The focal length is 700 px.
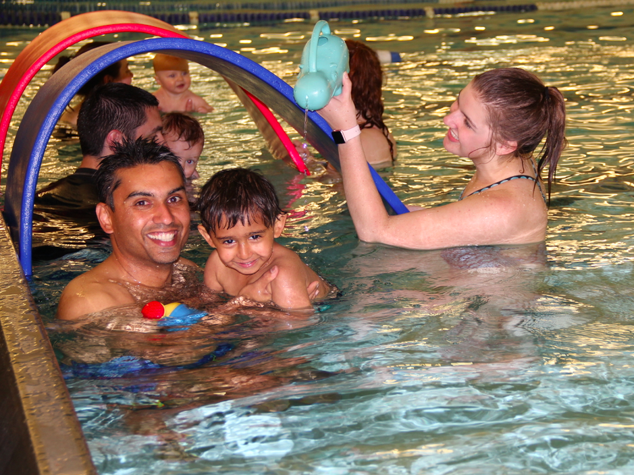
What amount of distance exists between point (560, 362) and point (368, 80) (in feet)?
9.70

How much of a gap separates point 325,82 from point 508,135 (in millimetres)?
910

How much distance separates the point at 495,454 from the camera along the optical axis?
1.89m

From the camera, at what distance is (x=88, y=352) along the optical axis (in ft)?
8.60

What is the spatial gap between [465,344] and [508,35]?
9.46 meters

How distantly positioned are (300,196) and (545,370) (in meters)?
2.83

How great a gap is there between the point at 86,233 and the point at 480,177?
87.6 inches

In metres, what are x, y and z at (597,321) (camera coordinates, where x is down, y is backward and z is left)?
(0.32, -2.71, -1.09)

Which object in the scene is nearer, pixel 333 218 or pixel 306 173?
pixel 333 218

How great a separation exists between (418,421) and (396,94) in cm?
624

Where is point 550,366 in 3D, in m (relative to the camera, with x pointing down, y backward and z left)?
(0.42, -2.30, -0.77)

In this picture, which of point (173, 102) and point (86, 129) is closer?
point (86, 129)

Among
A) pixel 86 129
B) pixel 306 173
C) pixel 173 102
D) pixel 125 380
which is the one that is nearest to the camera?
pixel 125 380

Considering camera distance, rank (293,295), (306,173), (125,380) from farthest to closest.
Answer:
(306,173)
(293,295)
(125,380)

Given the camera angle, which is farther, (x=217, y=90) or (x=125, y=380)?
(x=217, y=90)

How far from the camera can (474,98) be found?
3157 millimetres

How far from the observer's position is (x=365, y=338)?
8.67ft

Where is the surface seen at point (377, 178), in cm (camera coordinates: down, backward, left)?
(-31, -368, -31)

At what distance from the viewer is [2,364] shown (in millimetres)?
2189

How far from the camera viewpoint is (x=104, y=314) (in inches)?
109

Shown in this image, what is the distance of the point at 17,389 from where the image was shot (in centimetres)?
197

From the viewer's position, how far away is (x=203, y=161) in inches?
227

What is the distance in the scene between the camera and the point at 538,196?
3.33m
